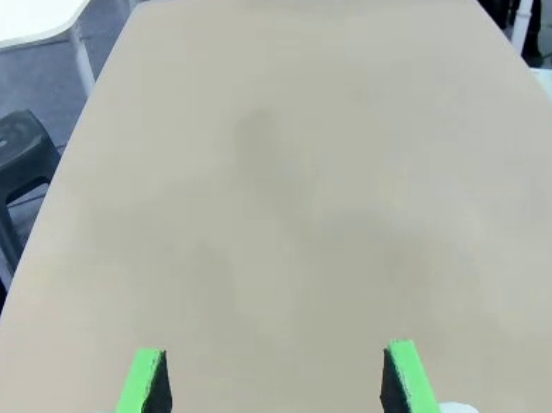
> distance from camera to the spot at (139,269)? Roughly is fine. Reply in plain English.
It's 43 cm away.
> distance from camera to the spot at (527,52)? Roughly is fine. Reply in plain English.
It's 223 cm away.
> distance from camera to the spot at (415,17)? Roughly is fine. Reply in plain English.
It's 75 cm away.
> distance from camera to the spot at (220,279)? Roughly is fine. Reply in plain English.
It's 42 cm away.
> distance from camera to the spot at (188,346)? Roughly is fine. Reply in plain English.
It's 37 cm away.
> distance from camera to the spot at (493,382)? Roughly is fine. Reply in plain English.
It's 34 cm away.
